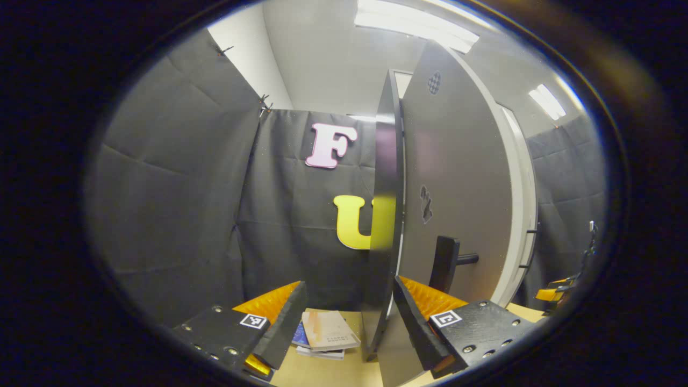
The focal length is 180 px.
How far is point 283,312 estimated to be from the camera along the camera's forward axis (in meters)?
0.075

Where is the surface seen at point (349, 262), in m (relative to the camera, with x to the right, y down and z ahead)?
(0.030, 0.433, 0.890)

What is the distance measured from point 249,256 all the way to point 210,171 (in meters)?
0.536

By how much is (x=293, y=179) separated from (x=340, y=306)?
0.910 m

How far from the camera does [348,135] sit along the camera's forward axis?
3.540 ft

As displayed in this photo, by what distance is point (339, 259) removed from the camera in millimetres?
889

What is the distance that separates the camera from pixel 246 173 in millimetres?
888

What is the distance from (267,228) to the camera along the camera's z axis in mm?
848

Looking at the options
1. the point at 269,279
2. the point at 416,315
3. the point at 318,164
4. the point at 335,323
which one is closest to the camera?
the point at 416,315

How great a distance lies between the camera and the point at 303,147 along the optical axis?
1049mm

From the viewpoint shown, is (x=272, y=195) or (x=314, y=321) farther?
(x=272, y=195)

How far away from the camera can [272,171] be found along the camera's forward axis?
0.943 metres

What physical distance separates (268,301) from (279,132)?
1163mm

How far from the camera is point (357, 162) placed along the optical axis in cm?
105.0

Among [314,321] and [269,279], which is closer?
[314,321]

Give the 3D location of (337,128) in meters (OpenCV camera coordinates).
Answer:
(-0.043, -0.502, 1.087)

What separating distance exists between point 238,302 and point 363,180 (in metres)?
1.067
